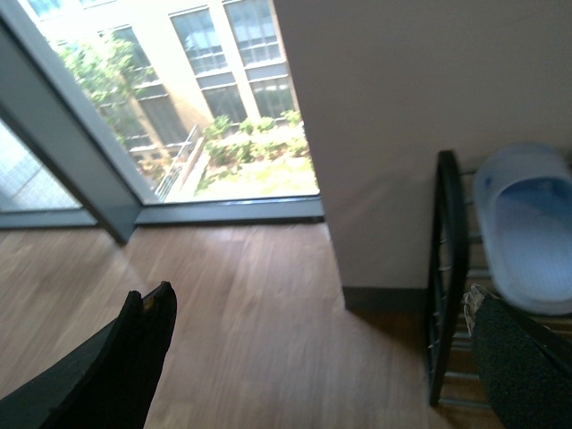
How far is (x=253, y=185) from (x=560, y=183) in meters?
0.897

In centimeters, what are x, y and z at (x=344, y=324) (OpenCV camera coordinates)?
(14.4, 25.7, 87.2)

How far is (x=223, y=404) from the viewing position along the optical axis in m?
0.807

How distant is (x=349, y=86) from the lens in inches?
17.83

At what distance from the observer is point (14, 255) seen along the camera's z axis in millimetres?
1420

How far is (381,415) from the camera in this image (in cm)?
71.6

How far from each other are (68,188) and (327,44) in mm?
1021

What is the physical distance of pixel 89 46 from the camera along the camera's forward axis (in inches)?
36.09

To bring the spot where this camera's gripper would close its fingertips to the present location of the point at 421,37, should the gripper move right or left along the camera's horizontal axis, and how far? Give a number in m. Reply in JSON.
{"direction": "right", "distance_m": 0.142}

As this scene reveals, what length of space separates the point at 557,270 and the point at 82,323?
118.2 centimetres

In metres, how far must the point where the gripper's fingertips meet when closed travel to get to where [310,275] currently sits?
0.918

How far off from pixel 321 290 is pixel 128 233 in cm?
78.7

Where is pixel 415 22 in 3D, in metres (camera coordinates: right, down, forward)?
(0.141, -0.214, 0.383)

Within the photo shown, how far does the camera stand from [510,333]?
0.260ft

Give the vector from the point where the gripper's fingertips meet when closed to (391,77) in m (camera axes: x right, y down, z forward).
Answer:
(0.120, -0.196, 0.332)

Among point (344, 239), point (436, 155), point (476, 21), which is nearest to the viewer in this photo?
point (476, 21)

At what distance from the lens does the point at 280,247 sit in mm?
1116

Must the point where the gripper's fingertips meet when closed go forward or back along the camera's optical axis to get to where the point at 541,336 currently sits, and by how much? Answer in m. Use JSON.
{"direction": "back", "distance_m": 0.027}

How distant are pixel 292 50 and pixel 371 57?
0.094 metres

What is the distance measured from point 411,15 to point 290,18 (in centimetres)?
13.2

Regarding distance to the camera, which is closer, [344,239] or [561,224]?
[561,224]

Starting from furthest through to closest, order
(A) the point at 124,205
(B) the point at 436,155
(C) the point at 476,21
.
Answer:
(A) the point at 124,205, (B) the point at 436,155, (C) the point at 476,21

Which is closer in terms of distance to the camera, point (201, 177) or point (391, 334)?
point (391, 334)

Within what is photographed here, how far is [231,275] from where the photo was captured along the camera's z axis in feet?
3.555

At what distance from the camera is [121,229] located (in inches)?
50.97

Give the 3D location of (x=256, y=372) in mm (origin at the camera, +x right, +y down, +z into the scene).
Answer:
(-68, 361, 842)

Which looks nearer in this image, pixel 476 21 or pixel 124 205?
pixel 476 21
